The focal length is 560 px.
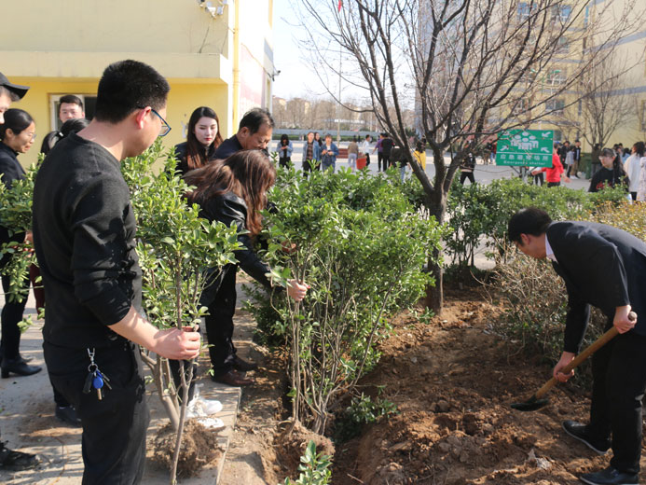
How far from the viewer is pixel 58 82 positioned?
1185cm

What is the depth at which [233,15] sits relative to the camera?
39.9ft

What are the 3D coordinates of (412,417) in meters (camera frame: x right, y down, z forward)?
(0.55, 1.07, 3.39)

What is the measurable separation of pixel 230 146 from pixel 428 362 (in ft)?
7.39

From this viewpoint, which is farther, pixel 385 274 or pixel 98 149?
pixel 385 274

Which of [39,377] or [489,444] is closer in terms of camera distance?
[489,444]

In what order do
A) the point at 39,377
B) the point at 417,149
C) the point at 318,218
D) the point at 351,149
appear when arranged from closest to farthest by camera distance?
the point at 318,218, the point at 39,377, the point at 417,149, the point at 351,149

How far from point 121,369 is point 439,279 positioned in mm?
3608

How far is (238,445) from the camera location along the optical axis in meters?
3.13

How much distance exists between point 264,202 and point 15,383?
2135 millimetres

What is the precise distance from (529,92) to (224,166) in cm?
280

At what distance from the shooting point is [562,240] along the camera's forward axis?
9.34ft

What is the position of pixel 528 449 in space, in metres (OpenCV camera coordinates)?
(1.13, 1.14, 3.06)

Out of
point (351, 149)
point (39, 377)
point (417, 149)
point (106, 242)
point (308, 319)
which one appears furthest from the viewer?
point (351, 149)

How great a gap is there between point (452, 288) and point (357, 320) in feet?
9.67

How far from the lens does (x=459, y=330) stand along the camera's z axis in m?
4.77

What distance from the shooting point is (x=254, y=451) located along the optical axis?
3.08 m

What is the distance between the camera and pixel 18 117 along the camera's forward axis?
3.51 m

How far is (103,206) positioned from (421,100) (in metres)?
3.48

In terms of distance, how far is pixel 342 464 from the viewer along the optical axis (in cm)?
334

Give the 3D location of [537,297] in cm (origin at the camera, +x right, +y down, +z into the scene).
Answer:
(158, 41, 409)

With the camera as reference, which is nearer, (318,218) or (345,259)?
(318,218)

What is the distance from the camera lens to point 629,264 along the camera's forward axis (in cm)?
281
